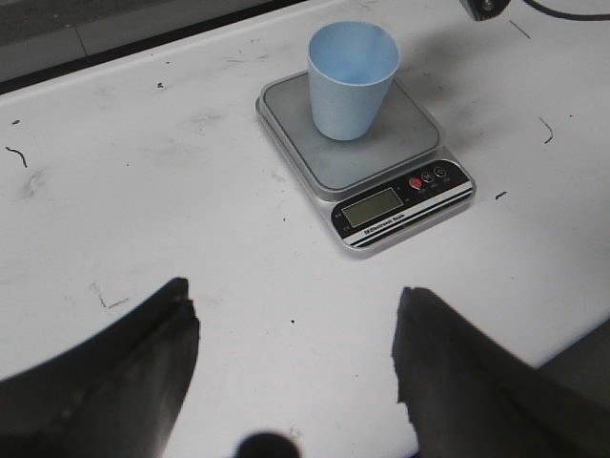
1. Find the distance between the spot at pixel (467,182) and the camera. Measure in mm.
442 millimeters
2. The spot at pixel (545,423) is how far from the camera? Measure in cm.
6.5 centimeters
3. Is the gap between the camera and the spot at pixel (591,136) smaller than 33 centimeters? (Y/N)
N
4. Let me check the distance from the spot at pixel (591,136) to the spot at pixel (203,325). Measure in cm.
44.5 centimeters
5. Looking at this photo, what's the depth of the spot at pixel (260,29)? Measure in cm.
57.4 centimeters
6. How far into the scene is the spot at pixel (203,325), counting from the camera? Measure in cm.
37.8 centimeters
